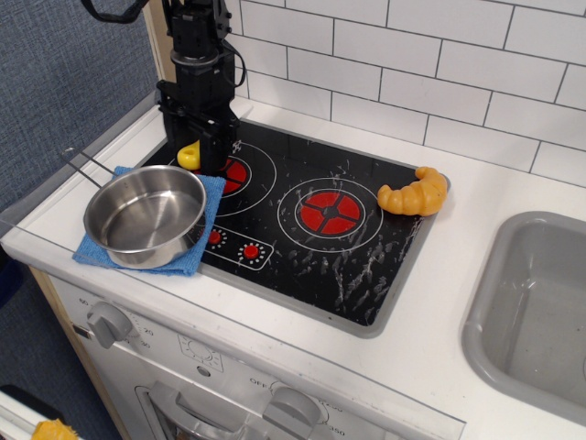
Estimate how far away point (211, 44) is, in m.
0.460
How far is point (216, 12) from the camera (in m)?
0.431
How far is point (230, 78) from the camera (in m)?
0.490
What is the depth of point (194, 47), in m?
0.449
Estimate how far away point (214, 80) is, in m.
0.476
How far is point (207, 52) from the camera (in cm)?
45.2
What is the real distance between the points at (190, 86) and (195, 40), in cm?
4.0
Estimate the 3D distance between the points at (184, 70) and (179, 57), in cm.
1.5
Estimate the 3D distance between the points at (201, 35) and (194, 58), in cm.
2.0
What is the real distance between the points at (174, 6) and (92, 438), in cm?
33.4
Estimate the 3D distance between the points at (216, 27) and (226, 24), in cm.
2.7
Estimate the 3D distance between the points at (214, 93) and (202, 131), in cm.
3.6
